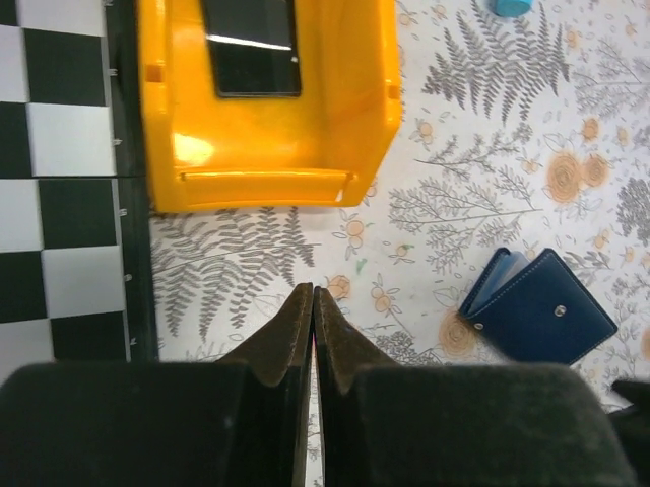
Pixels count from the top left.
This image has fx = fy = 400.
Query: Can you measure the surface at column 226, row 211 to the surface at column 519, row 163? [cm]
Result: 24.8
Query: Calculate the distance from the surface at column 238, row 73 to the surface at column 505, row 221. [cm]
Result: 24.1
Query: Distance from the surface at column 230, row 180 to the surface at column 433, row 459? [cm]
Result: 19.3
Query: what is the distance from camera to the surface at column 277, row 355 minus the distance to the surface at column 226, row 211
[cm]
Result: -17.0
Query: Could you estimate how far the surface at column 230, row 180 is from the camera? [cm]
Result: 20.7
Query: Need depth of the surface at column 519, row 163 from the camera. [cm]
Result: 33.5
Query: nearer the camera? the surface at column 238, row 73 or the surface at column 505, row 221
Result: surface at column 238, row 73
